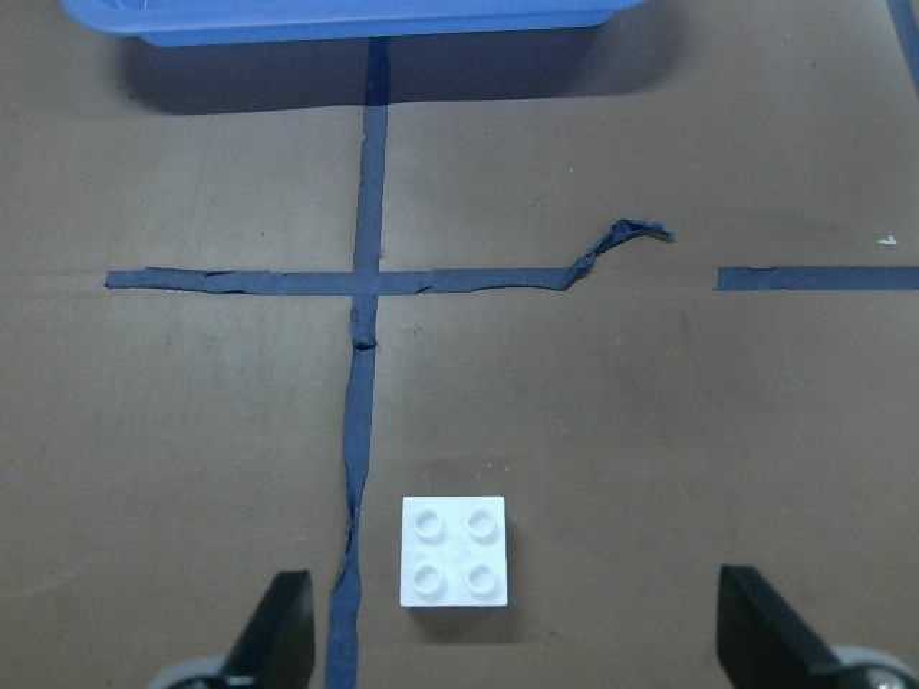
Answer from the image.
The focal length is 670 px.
in-hand camera vertical offset from the gripper axis to the blue tray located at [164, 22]: 0.175 metres up
approach-axis distance from the fingertips to the blue tray: 0.129 metres
left/right shift for the block located at [454, 537]: 0.014 metres to the left
the blue tray left-right relation to gripper: Left
